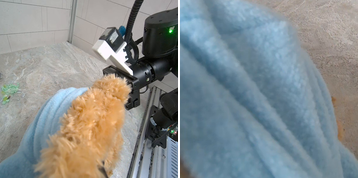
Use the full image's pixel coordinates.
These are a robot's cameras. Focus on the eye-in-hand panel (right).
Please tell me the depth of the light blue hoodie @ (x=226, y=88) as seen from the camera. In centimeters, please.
It's 7.9 centimeters away.

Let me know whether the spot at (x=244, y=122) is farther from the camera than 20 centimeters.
Nope

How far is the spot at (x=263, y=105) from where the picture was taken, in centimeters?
That's 7.9 centimeters.

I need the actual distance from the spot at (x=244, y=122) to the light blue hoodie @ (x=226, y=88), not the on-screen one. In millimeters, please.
12 millimeters or so.

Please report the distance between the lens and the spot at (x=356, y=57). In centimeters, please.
28.7 centimeters.

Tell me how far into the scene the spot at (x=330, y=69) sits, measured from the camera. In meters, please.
Somewhere near 0.303 meters.

